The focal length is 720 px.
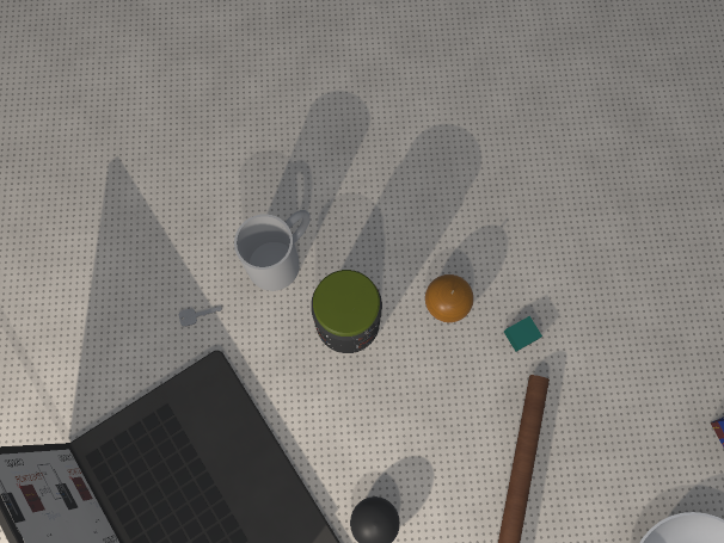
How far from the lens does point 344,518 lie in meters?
0.850

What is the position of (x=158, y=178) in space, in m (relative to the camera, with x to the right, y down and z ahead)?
(-0.273, -0.125, 0.962)

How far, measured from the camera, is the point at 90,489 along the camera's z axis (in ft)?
2.741

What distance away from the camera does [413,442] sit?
87.3 centimetres

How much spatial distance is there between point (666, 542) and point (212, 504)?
0.529 meters

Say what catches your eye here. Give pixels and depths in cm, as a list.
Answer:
- laptop (166, 511): 83.9 cm
- key (192, 315): 91.0 cm
- block (522, 333): 88.8 cm

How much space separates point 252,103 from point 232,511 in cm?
53.4

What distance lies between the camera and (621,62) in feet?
3.321

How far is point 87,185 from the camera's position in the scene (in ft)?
3.146

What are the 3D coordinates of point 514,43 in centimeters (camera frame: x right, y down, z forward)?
(21.7, -32.6, 102.0)

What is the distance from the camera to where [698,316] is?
916mm

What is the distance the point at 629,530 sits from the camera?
84.8 centimetres

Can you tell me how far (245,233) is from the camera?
85.9 centimetres

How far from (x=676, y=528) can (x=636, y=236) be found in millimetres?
360

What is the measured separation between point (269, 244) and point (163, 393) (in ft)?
0.746
